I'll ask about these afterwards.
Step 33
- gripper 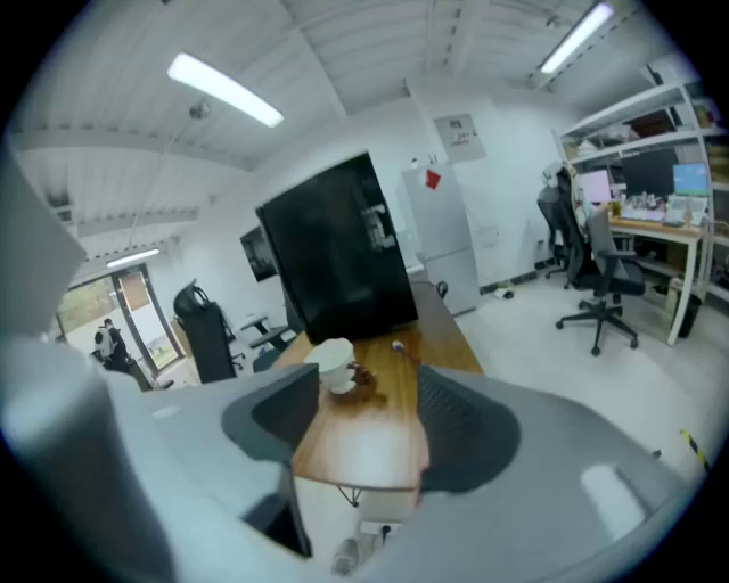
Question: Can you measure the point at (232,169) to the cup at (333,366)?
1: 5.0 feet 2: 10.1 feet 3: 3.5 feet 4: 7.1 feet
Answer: 2: 10.1 feet

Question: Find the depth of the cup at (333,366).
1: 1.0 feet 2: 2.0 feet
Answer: 1: 1.0 feet

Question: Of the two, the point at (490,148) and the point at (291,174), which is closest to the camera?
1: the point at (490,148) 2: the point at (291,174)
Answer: 1: the point at (490,148)

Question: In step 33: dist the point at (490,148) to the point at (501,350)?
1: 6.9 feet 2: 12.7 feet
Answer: 1: 6.9 feet

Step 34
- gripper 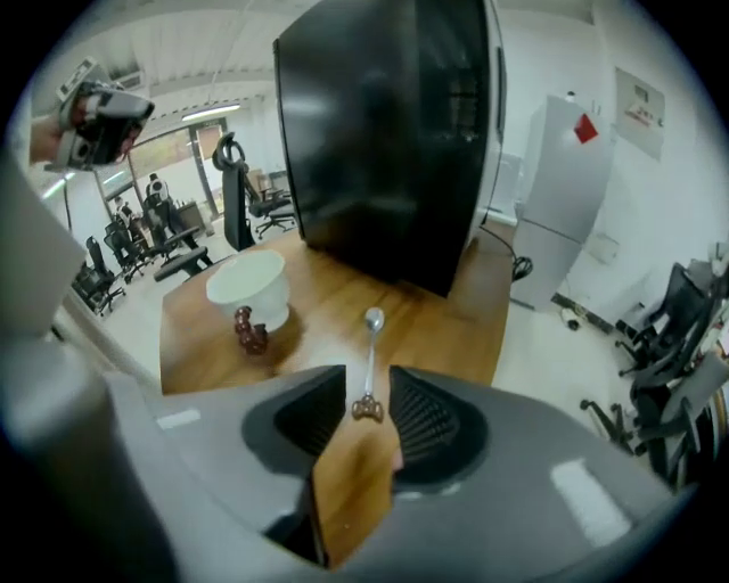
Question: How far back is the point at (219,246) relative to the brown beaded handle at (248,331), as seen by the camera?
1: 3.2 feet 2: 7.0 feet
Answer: 2: 7.0 feet

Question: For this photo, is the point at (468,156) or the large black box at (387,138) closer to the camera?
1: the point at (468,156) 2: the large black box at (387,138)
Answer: 1: the point at (468,156)

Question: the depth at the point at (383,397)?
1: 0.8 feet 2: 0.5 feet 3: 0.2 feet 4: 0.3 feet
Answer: 2: 0.5 feet

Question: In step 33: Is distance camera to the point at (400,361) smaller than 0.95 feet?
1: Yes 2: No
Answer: 2: No

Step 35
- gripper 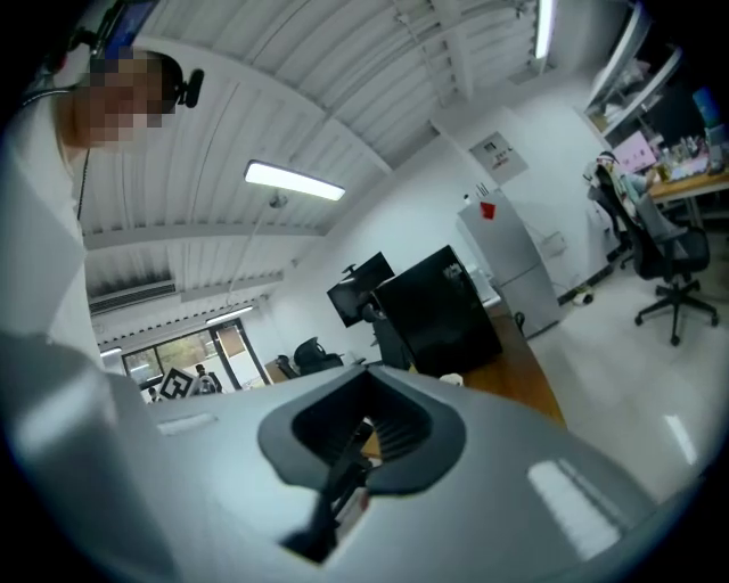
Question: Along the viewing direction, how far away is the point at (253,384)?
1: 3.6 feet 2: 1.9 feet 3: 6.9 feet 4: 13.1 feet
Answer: 4: 13.1 feet

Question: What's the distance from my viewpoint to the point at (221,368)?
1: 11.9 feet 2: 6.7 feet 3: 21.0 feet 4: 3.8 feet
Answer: 1: 11.9 feet

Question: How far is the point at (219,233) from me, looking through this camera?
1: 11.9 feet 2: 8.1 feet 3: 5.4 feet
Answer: 3: 5.4 feet

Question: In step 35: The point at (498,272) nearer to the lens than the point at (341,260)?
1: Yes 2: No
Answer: 1: Yes

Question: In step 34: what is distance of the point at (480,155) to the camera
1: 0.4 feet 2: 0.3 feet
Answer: 1: 0.4 feet

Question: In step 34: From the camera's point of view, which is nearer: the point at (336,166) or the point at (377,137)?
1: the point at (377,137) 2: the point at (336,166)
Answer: 1: the point at (377,137)

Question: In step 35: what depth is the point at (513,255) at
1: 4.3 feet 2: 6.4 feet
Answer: 1: 4.3 feet

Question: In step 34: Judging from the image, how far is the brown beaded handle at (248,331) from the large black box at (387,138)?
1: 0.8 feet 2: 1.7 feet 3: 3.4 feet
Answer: 1: 0.8 feet

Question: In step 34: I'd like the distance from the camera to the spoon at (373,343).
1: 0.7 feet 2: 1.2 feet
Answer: 1: 0.7 feet

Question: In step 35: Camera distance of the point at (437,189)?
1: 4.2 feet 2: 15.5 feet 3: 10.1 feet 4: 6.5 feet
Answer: 4: 6.5 feet

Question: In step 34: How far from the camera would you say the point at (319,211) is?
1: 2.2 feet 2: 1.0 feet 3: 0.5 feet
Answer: 2: 1.0 feet

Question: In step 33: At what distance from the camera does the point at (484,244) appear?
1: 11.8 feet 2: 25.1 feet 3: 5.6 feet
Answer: 3: 5.6 feet

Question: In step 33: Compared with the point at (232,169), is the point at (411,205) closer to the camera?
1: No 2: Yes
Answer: 2: Yes

